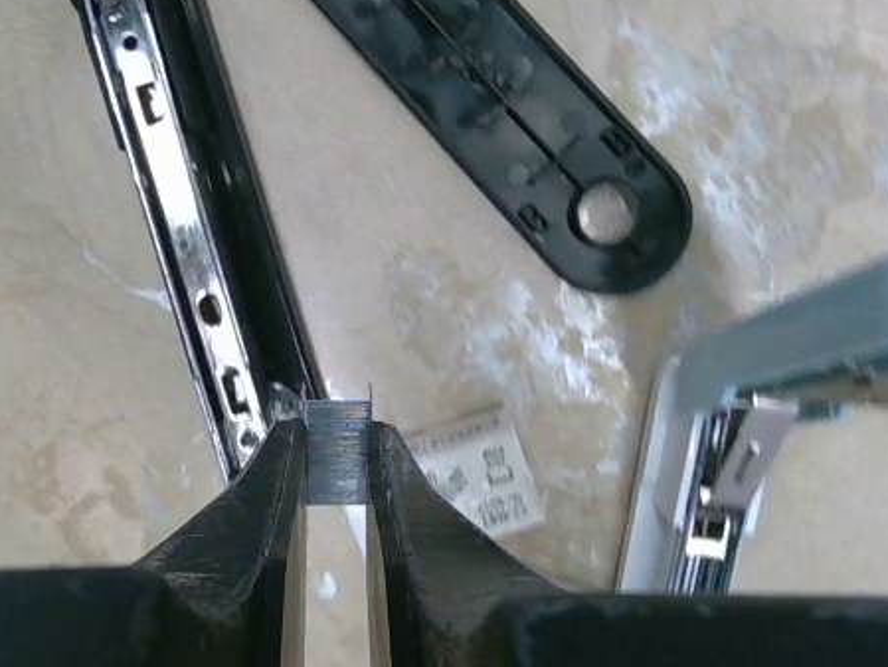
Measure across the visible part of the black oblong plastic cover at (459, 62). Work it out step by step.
Actual span: about 3.9 cm
Endpoints: (411, 108), (521, 5)
Apparent span = sqrt((521 - 411)^2 + (108 - 5)^2) = 151 px
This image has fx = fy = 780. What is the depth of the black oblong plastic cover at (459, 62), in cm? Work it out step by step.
Distance from the camera = focal length * actual span / apparent span = 780 * 3.9 / 151 = 20.1 cm
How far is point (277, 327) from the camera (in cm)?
22.7
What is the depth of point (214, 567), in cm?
7.9
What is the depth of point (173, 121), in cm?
20.0
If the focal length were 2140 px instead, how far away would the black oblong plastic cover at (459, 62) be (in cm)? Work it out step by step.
Distance from the camera = focal length * actual span / apparent span = 2140 * 3.9 / 151 = 55.3 cm
